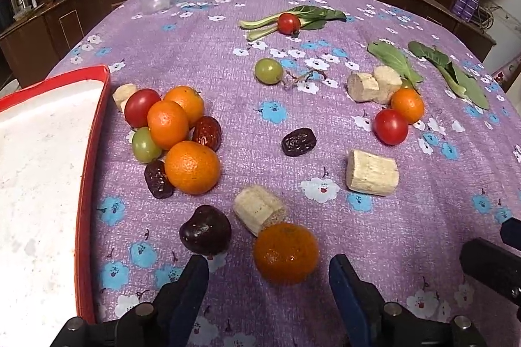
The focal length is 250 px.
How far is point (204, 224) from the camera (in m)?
0.14
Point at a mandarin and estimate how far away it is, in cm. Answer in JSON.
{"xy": [167, 118], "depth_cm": 14.8}
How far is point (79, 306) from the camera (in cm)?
9.8
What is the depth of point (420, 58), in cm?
33.0
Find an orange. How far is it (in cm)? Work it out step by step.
Pixel: (286, 252)
Opposite edges: (253, 253), (318, 253)
Span in the image = 318 - 253 = 65 px
Actual span: about 3.4 cm
Distance from the camera = focal length * actual span / span in the image = 250 * 3.4 / 65 = 13.1 cm
